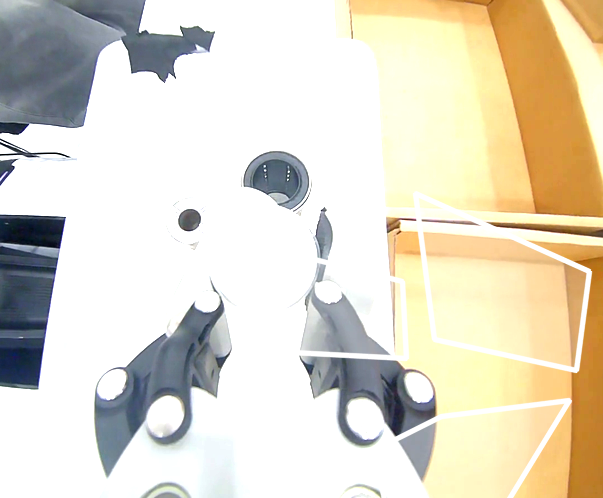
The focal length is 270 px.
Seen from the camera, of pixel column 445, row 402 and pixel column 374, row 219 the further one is pixel column 445, row 402.
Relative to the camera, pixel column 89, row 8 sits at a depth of 0.350 meters.
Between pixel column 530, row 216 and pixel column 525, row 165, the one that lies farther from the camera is pixel column 525, row 165.
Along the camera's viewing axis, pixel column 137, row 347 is 0.225 meters out.
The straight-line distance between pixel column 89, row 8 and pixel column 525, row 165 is 0.658 meters.
